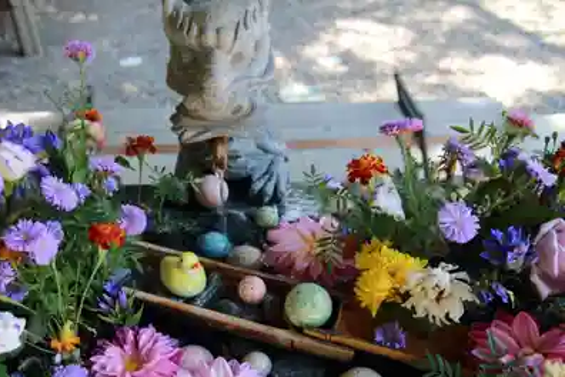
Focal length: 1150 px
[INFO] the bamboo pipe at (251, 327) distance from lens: 4.5 feet.
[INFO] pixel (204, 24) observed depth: 4.9 feet.
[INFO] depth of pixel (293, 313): 4.4 feet.
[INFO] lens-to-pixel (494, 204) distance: 4.3 feet.
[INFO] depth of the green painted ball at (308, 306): 4.4 feet.
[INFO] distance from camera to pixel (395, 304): 4.4 feet.
